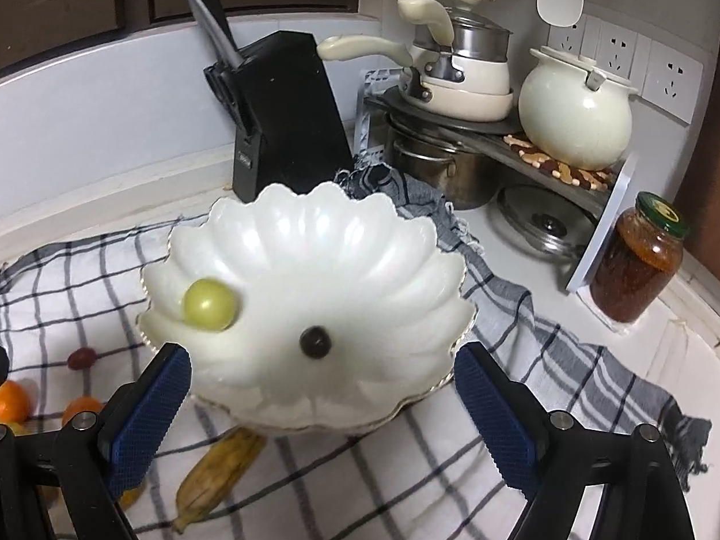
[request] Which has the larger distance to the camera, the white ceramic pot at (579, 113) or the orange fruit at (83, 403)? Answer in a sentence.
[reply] Of the pair the white ceramic pot at (579, 113) and the orange fruit at (83, 403), the one farther out is the white ceramic pot.
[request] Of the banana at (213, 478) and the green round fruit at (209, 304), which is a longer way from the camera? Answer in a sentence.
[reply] Seen from the camera, of the banana at (213, 478) and the green round fruit at (209, 304) the further one is the green round fruit.
